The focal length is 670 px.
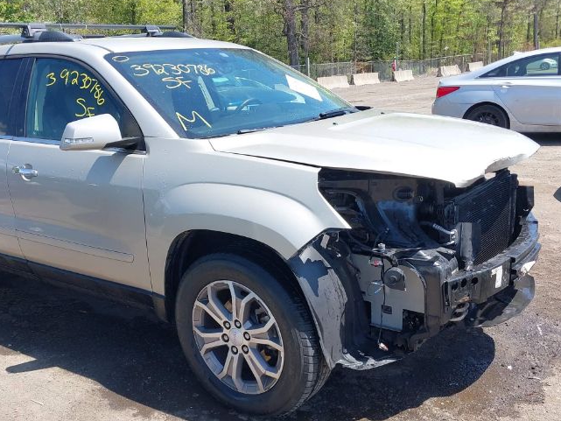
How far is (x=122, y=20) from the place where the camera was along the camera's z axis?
5106 cm

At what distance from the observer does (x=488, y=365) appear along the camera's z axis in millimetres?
4016

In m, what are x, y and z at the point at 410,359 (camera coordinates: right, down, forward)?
(0.80, 0.92, 4.12)

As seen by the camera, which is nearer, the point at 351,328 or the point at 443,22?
the point at 351,328

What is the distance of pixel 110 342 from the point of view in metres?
4.56

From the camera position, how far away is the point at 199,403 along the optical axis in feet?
12.1

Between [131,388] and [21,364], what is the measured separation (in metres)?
0.90

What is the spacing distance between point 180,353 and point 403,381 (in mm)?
1449

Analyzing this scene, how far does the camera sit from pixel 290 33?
3979 centimetres

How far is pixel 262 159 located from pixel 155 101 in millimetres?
855

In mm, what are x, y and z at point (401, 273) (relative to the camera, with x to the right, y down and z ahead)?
(559, 293, 3113)

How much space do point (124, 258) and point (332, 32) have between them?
51.0 m

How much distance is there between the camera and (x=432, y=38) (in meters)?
70.4

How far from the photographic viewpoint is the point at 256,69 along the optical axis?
15.2ft

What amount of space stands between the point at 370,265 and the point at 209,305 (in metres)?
0.89

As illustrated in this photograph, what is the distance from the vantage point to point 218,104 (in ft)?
13.2

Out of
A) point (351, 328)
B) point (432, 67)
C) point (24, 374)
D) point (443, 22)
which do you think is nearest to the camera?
point (351, 328)

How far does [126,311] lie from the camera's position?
5126mm

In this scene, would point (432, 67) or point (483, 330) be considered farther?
point (432, 67)

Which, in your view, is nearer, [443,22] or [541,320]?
[541,320]

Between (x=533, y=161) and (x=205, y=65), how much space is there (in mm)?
7193

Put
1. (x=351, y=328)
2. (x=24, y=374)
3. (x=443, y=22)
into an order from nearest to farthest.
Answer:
(x=351, y=328) < (x=24, y=374) < (x=443, y=22)

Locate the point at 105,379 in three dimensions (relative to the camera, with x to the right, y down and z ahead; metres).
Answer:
(-1.07, 1.03, 4.02)
